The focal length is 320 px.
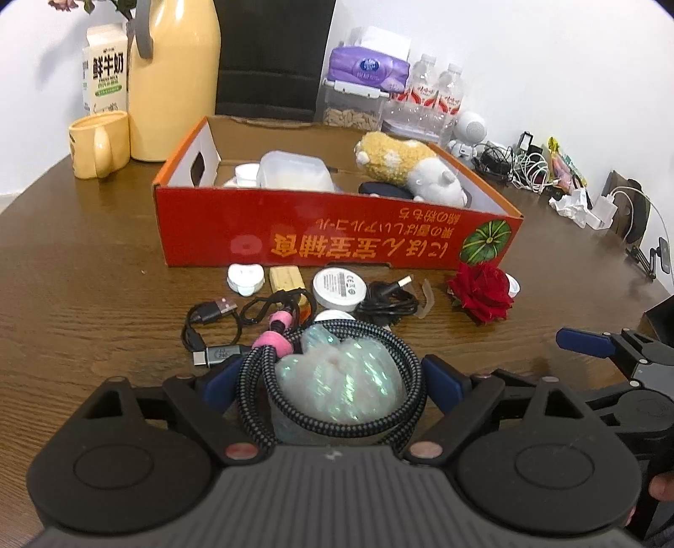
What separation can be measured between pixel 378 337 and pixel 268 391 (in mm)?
61

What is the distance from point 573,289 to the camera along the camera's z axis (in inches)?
13.24

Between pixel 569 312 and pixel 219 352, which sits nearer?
pixel 219 352

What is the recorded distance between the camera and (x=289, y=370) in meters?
0.131

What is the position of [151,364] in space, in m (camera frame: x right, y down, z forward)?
(-0.111, 0.050, 0.162)

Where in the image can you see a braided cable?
[405,367]

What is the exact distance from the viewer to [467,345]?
0.738ft

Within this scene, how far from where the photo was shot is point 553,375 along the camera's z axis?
21.4cm

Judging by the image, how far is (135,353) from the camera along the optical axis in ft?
0.541

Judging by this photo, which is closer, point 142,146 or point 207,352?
point 207,352

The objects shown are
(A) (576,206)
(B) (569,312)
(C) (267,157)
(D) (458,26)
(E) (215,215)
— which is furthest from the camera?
(A) (576,206)

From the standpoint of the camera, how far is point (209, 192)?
7.52 inches

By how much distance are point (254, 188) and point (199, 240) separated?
5.8 centimetres

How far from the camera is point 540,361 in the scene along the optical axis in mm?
224

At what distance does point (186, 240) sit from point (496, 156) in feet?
2.325

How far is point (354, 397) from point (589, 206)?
0.926 m

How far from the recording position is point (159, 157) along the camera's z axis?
1.222ft

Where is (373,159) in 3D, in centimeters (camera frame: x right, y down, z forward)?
(4.2, -13.5, 32.5)

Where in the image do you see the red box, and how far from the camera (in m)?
(337, 228), 0.233 m
